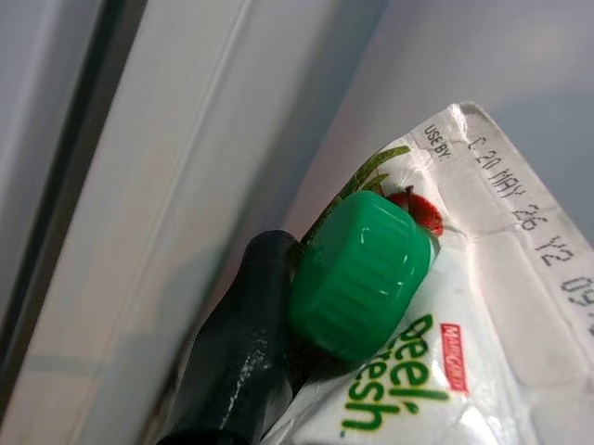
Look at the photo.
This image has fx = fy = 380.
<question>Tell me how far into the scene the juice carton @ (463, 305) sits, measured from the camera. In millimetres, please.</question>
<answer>About 59 millimetres</answer>
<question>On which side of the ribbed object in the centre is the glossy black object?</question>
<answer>The glossy black object is on its left side.</answer>
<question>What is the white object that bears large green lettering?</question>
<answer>A juice carton</answer>
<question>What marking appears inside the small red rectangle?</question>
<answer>The word "MARIGOLD" is printed in white lettering.</answer>
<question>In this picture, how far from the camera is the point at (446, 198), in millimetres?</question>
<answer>About 74 millimetres</answer>
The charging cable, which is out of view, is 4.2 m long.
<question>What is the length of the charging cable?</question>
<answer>4.2 m</answer>
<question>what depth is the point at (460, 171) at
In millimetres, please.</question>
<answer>About 75 millimetres</answer>
